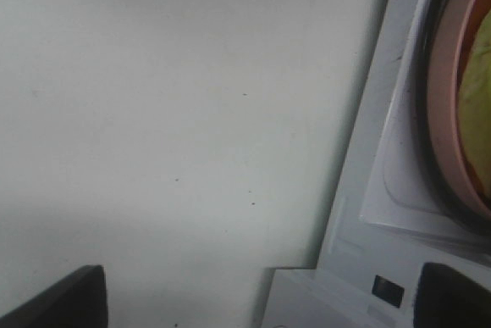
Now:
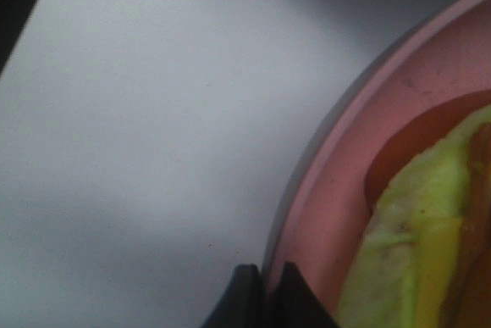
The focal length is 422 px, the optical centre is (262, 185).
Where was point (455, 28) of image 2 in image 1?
out of view
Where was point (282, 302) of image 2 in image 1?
on the gripper
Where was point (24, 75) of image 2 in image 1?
out of view
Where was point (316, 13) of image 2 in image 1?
out of view
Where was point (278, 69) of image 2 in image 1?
out of view
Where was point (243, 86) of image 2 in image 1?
out of view
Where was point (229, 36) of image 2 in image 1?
out of view
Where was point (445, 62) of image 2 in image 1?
out of view
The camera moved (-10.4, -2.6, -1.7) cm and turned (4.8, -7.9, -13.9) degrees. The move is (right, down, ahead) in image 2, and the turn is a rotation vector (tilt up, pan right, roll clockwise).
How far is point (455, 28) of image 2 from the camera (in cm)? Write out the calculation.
Same point in image 1: out of view, so can't triangulate
Estimated depth ≈ 12.5 cm
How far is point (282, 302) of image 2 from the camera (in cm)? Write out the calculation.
Same point in image 1: it moves with the camera, so can't triangulate
Estimated depth ≈ 9.4 cm
